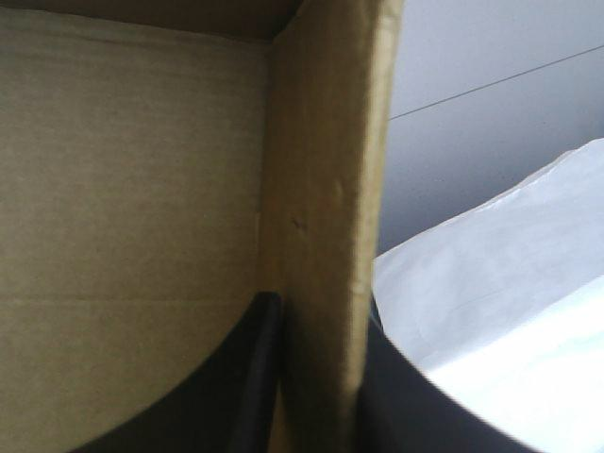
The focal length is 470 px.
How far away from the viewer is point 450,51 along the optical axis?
591 millimetres

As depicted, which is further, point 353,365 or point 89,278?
point 89,278

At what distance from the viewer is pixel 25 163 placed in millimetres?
154

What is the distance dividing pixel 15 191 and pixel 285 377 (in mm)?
108

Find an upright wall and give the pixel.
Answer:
[327, 189]

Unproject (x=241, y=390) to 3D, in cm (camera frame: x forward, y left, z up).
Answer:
(7.6, 1.0, -3.0)

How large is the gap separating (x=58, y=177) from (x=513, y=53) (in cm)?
60.9

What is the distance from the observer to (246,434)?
63mm

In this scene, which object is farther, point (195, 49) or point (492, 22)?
point (492, 22)

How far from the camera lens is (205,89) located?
15.9cm

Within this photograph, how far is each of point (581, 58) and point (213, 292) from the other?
0.659m

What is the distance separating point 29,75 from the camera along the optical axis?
15.1 cm

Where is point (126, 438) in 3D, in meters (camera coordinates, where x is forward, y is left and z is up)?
(0.061, 0.023, -0.030)

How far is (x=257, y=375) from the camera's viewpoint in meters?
0.082

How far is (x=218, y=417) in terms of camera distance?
2.65 inches

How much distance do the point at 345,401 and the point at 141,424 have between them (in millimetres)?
36

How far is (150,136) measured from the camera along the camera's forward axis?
159mm
